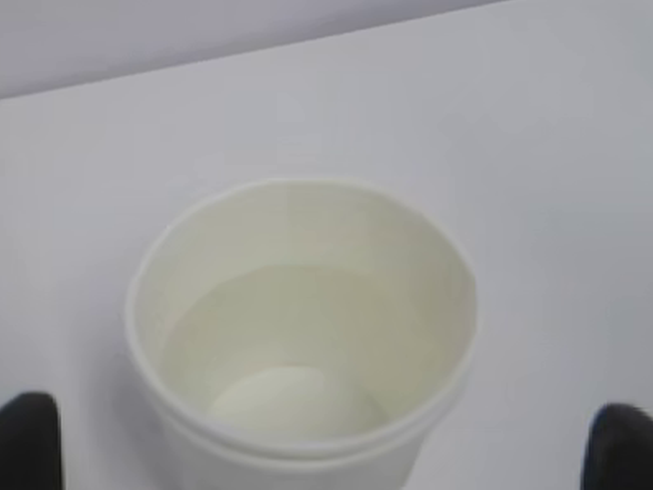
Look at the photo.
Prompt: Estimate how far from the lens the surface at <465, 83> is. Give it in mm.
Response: Estimated at 386 mm.

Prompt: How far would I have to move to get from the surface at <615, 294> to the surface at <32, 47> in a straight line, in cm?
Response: 26.2 cm or so.

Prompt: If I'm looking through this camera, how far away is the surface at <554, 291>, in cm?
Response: The camera is 29.0 cm from the surface at <554, 291>.

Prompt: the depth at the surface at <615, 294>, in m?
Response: I'd estimate 0.291 m.

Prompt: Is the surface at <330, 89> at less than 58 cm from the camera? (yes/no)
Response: Yes

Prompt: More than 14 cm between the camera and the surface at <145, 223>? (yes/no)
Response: Yes

